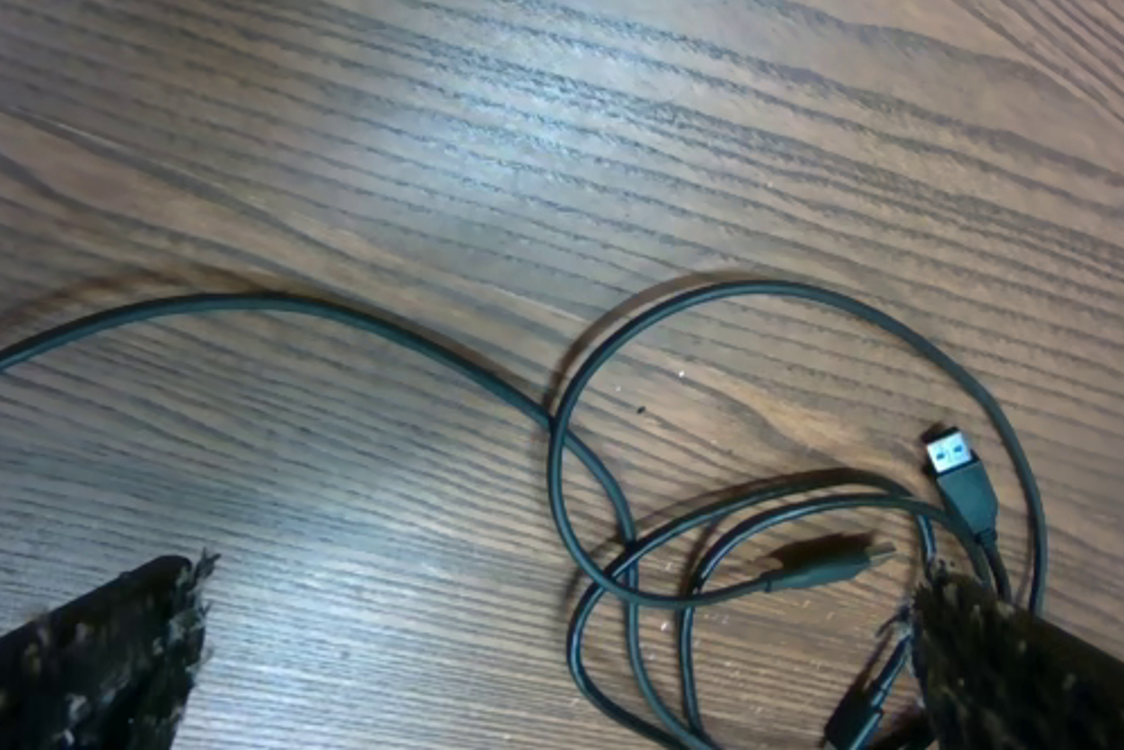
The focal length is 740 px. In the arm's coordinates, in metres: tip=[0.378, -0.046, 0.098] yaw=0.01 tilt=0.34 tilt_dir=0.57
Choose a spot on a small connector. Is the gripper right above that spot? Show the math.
Small connector: at (960, 475)
Spot straight below the gripper: (451, 367)
Offset right in the picture ≈ 0.171 m
Offset up in the picture ≈ -0.051 m
Picture right, in the arm's axes = (cos(yaw), sin(yaw)) = (cos(0.01), sin(0.01)) = (1.000, 0.010)
Picture up, in the arm's axes = (-sin(yaw), cos(yaw)) = (-0.010, 1.000)
Move = offset right * picture right + offset up * picture up = 0.171 * (1.000, 0.010) + (-0.051) * (-0.010, 1.000) = (0.172, -0.049) m
Target = tip + move = (0.378, -0.046) + (0.172, -0.049) = (0.550, -0.095) m
Distance to move = sqrt(0.172^2 + (-0.049)^2) = 0.179 m
Lined up (within 0.02 m)? 0.179 >= 0.02, so no
